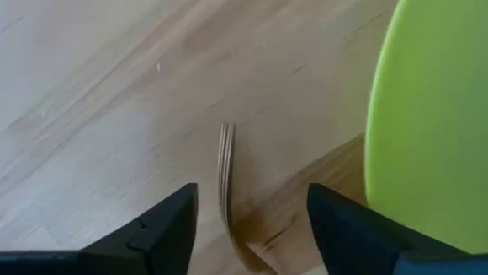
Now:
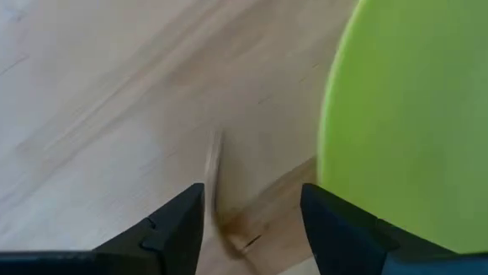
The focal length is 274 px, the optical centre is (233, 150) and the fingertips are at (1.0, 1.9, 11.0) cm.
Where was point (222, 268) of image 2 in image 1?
[235, 267]
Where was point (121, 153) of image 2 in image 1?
[122, 136]
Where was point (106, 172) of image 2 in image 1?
[107, 157]
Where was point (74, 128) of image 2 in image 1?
[71, 106]
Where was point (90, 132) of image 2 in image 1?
[88, 111]
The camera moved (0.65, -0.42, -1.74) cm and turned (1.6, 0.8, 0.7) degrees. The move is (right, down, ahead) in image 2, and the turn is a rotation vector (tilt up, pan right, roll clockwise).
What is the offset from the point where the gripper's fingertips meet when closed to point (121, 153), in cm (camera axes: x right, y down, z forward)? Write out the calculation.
Match in image 1: (122, 136)
Lens distortion: small
Corrected for the turn = (122, 136) rotated by (-1.6, -0.8, -0.7) degrees = (118, 145)
Shift in y = 145 − 153 = -8 px, too small to triangulate
Depth by eye ≈ 13.1 cm
Right of the camera = (x − centre x) × depth ÷ focal length = (121 − 233) × 13.1 ÷ 274 = -5.4 cm
Down from the camera = (y − centre y) × depth ÷ focal length = (153 − 150) × 13.1 ÷ 274 = 0.1 cm
From the fingertips = (right, down, depth) − fingertips = (-5.4, 0.1, 13.1) − (1.0, 1.9, 11.0) = (-6.4, -1.8, 2.1) cm
Is that point where the fingertips would close? no
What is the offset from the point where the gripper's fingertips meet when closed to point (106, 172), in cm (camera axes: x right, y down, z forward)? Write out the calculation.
Match in image 1: (107, 157)
Lens distortion: small
Corrected for the turn = (107, 157) rotated by (-1.6, -0.8, -0.7) degrees = (102, 166)
Shift in y = 166 − 172 = -6 px, too small to triangulate
Depth by eye ≈ 13.4 cm
Right of the camera = (x − centre x) × depth ÷ focal length = (106 − 233) × 13.4 ÷ 274 = -6.2 cm
Down from the camera = (y − centre y) × depth ÷ focal length = (172 − 150) × 13.4 ÷ 274 = 1.1 cm
From the fingertips = (right, down, depth) − fingertips = (-6.2, 1.1, 13.4) − (1.0, 1.9, 11.0) = (-7.2, -0.8, 2.4) cm
Is that point where the fingertips would close? no
